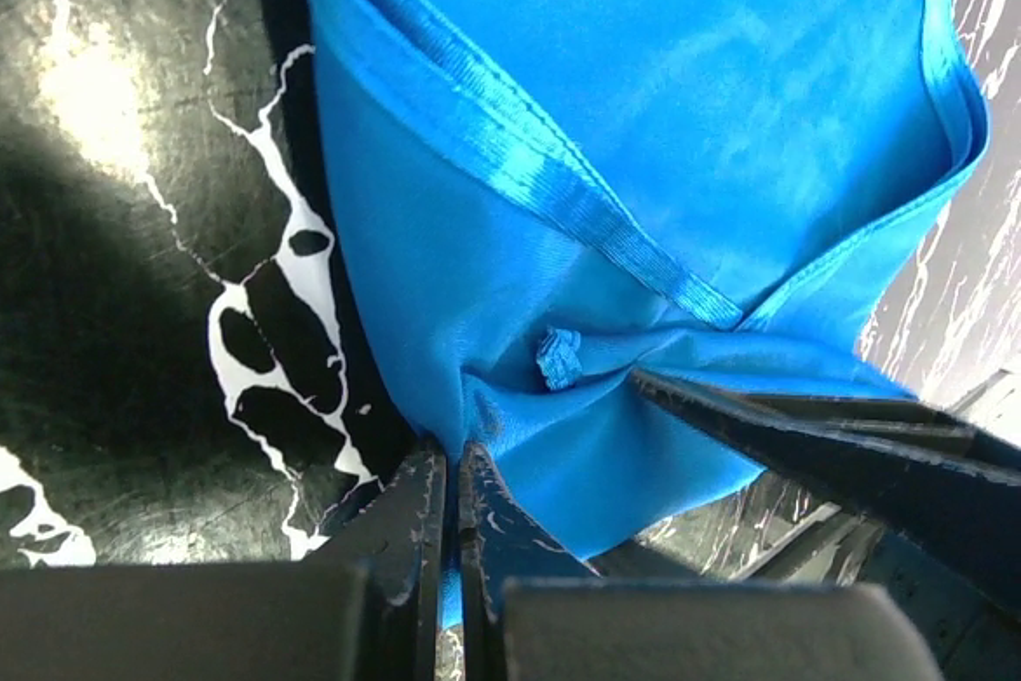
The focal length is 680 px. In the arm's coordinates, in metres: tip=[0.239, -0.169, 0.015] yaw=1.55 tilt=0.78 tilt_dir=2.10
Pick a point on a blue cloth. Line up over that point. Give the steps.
Blue cloth: at (612, 159)
Spot straight below the gripper: (435, 439)
Gap right in the picture ~ 0.050 m
Gap up in the picture ~ 0.056 m
Picture right, in the arm's axes = (cos(yaw), sin(yaw)) = (cos(1.55), sin(1.55)) = (0.021, 1.000)
Picture up, in the arm's axes = (-sin(yaw), cos(yaw)) = (-1.000, 0.021)
Move = gap right * picture right + gap up * picture up = 0.050 * (0.021, 1.000) + 0.056 * (-1.000, 0.021) = (-0.055, 0.051) m
Goal = tip + move = (0.239, -0.169) + (-0.055, 0.051) = (0.184, -0.118) m
Length of the move = sqrt((-0.055)**2 + 0.051**2) = 0.075 m
Lined up to begin with (within 0.02 m)? 0.075 >= 0.02, so no
